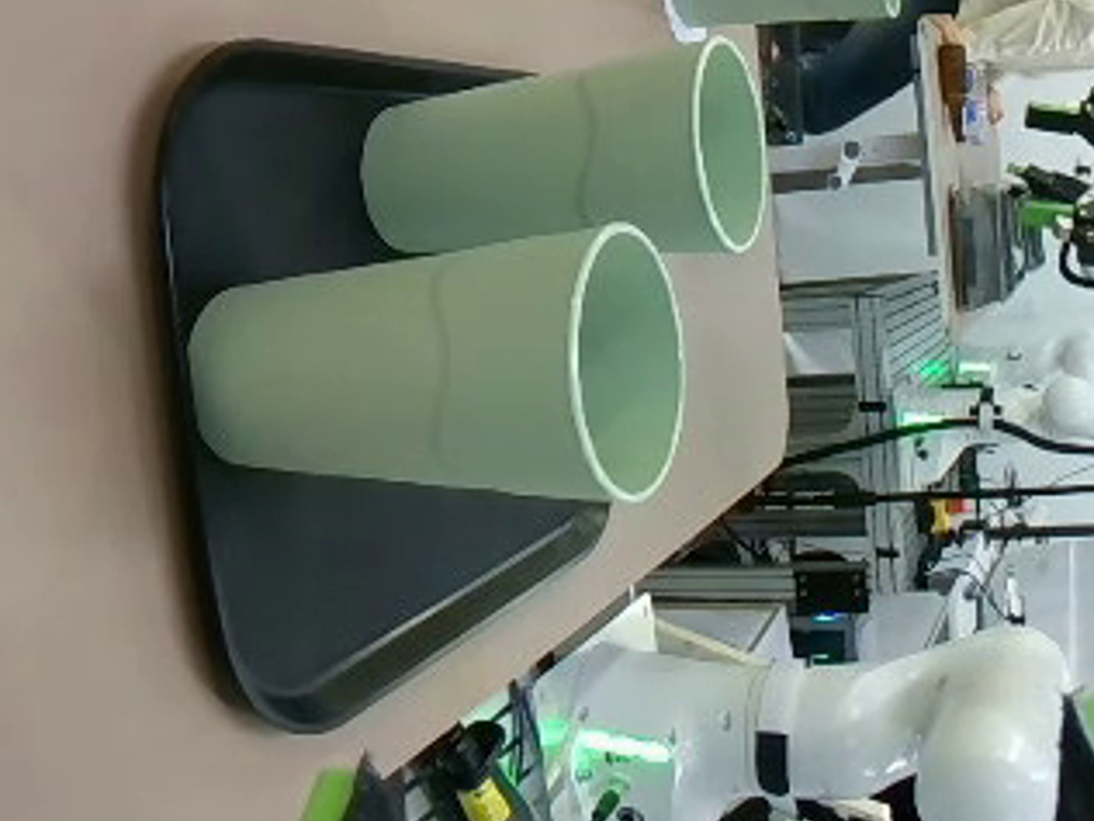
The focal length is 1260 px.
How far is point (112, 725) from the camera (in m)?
0.360
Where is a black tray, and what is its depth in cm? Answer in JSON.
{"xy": [344, 583], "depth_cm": 50.6}
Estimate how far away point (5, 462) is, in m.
0.329
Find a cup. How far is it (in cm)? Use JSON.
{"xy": [521, 368], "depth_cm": 35.3}
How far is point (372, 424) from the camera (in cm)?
37.5
